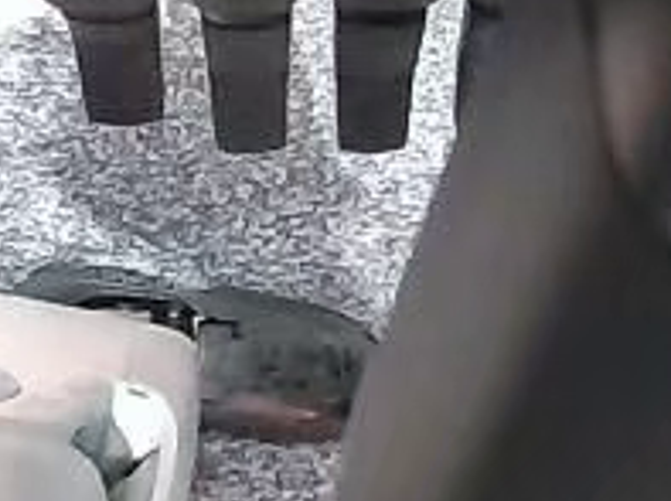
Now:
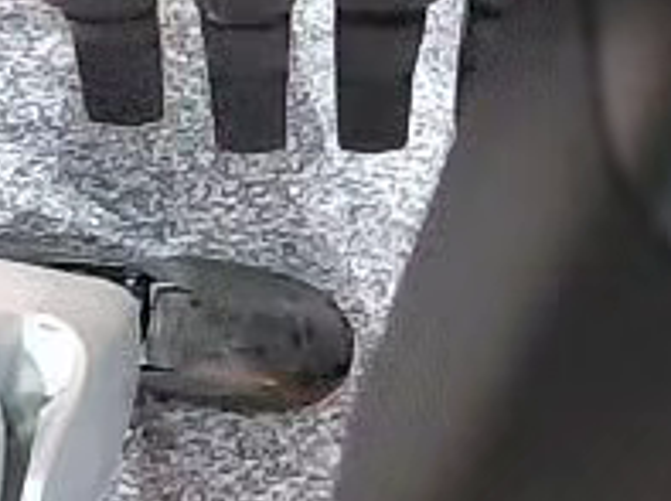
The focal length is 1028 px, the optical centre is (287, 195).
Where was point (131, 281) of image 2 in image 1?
[175, 314]
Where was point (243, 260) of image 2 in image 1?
[282, 293]
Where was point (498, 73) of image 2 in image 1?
on the gripper
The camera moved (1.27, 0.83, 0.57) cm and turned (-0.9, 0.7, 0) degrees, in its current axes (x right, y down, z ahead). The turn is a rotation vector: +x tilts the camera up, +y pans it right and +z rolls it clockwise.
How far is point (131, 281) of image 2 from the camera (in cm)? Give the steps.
Match in image 1: (175, 314)
Lens distortion: small
Without the rotation = (175, 314) rotated by (0.9, -0.7, 0) degrees = (162, 298)
Shift in x = 162 - 131 = 31 px
Pixels from centre = 162 - 287 = -125 px
Depth = (focal length * move right - pixels from centre * move ahead) / shift = (1028 * 1.27 - (-125) * 0.57) / 31 = (1305.56 - (-71.25)) / 31 = 1376.81 / 31 = 44.4 cm
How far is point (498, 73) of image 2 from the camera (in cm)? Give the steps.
Match in image 1: it moves with the camera, so can't triangulate
Depth ~ 6.6 cm
